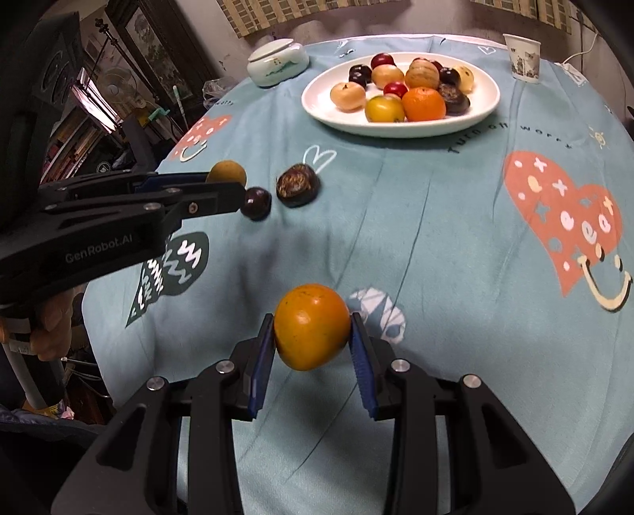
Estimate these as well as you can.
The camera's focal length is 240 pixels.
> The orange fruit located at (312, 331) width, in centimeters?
My estimate is 3.7 cm.
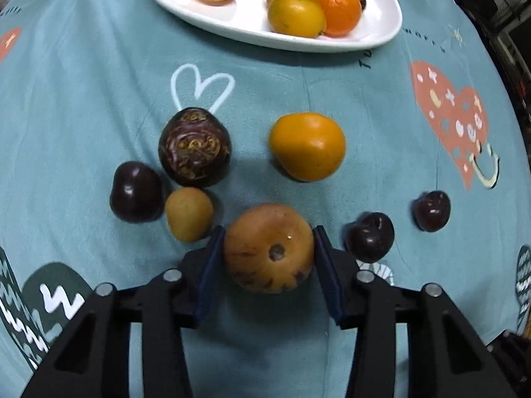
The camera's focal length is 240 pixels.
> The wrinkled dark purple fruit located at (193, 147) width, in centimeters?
My estimate is 3.9 cm.
